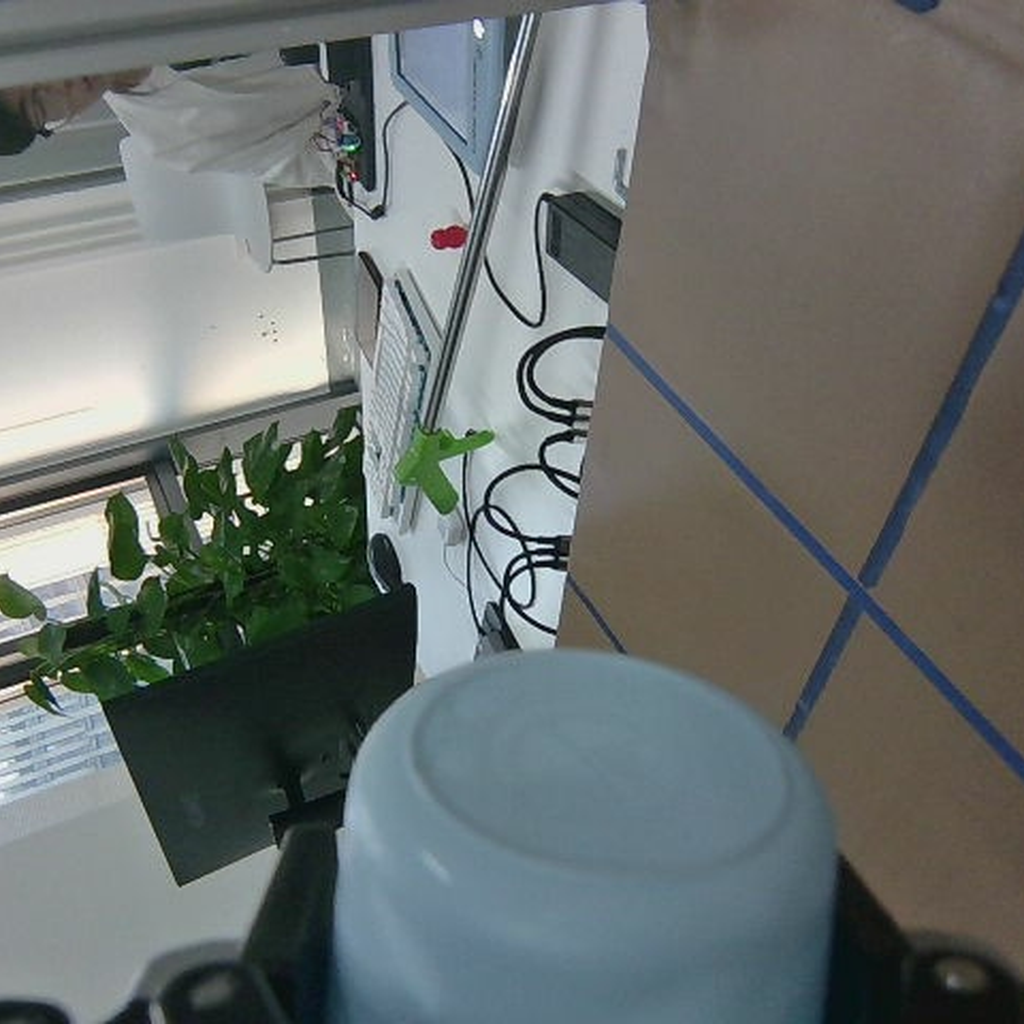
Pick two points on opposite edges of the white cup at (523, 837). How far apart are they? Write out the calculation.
Physical size ≈ 5.7 cm
Edge pixels: (340, 837), (833, 837)
Size in pixels = 833 - 340 = 493 px
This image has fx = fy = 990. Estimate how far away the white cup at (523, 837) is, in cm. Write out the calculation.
Depth = focal length * physical size / size in pixels = 990 * 5.7 / 493 = 11.4 cm
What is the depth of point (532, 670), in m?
0.14
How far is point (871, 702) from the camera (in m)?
0.50
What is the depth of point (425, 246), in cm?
107.0
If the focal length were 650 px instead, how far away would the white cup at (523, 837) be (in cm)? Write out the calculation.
Depth = focal length * physical size / size in pixels = 650 * 5.7 / 493 = 7.5 cm
